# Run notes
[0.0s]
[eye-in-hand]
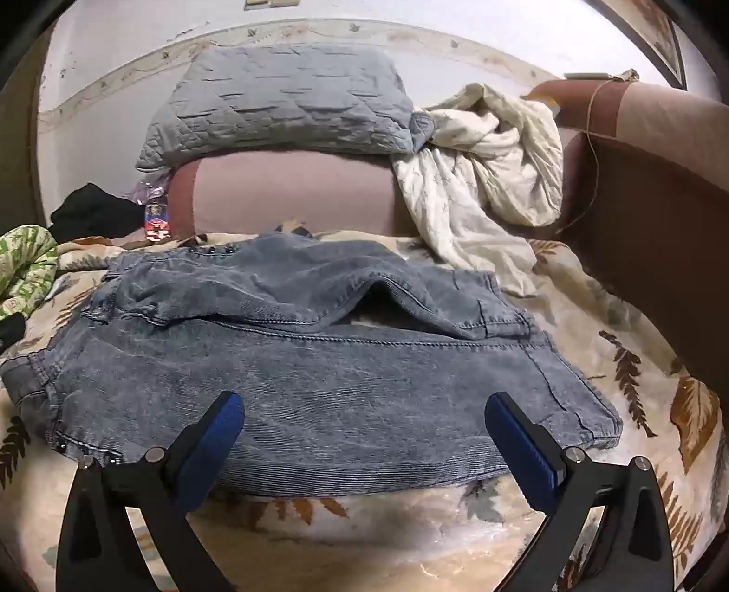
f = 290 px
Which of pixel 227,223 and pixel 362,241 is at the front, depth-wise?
pixel 362,241

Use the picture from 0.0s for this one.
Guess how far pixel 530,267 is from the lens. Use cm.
40.5

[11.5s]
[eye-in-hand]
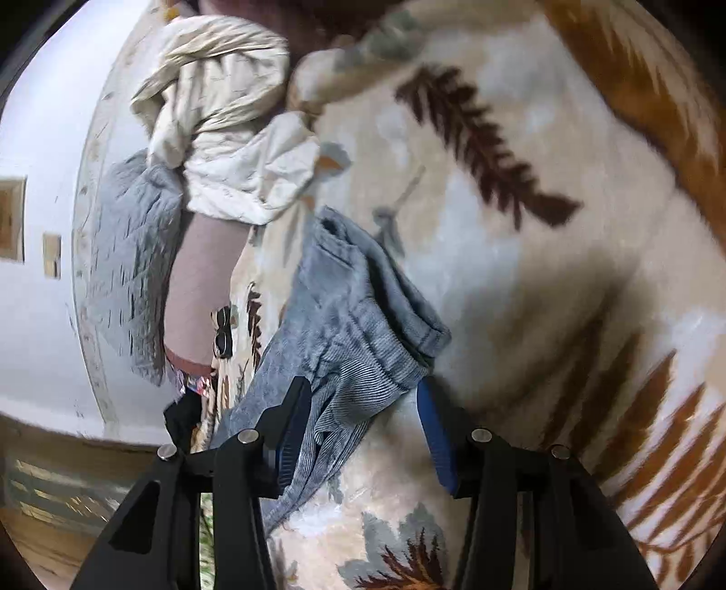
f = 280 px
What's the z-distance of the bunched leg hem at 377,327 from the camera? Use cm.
14.6

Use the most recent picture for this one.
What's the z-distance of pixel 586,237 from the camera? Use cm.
7.7

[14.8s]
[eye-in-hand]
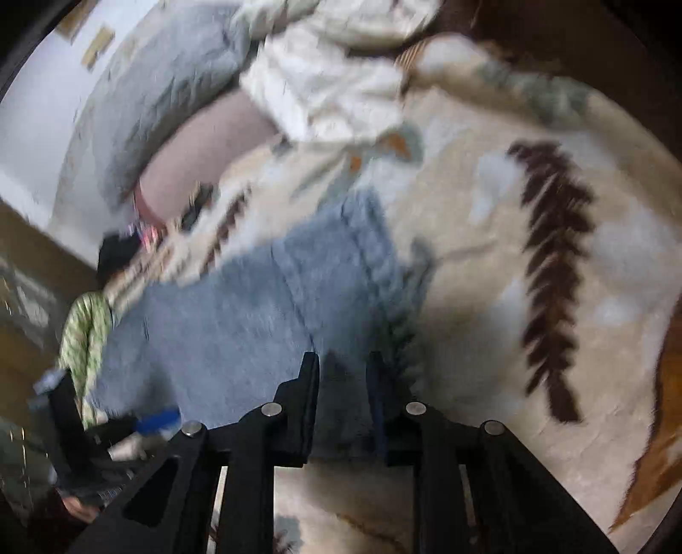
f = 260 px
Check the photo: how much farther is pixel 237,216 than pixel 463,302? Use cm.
19.8

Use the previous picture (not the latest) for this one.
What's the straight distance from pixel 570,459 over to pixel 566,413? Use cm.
2.7

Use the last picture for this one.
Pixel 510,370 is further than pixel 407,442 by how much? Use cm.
2.5

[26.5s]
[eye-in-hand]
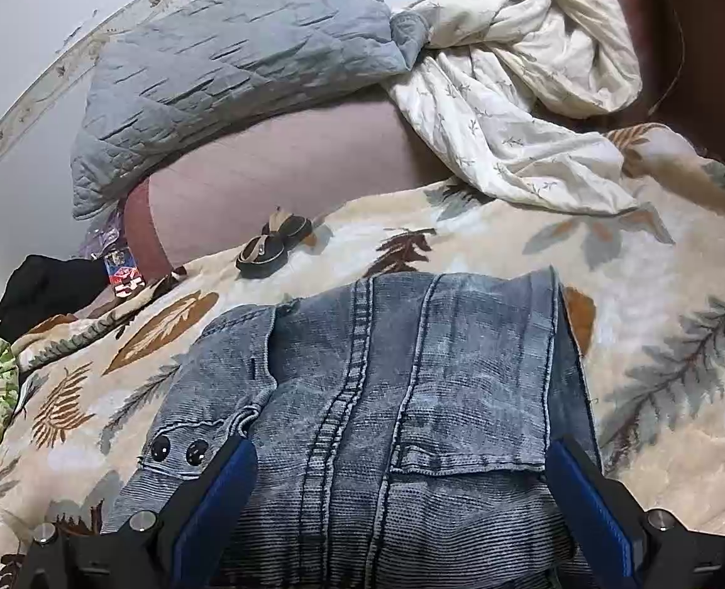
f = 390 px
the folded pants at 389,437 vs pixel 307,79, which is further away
pixel 307,79

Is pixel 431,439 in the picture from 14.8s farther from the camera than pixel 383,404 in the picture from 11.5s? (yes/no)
No.

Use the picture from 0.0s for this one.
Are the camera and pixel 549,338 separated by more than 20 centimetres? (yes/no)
Yes.

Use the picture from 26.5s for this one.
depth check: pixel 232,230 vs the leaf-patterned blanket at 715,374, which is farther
pixel 232,230

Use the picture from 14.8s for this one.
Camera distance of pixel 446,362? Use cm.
11.2

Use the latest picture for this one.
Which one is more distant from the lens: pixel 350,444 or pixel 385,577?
pixel 350,444

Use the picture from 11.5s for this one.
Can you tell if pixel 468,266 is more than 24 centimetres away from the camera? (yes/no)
No.

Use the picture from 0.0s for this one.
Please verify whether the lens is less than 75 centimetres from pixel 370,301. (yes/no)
Yes.

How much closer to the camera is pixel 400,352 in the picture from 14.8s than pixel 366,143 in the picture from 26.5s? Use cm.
38.9

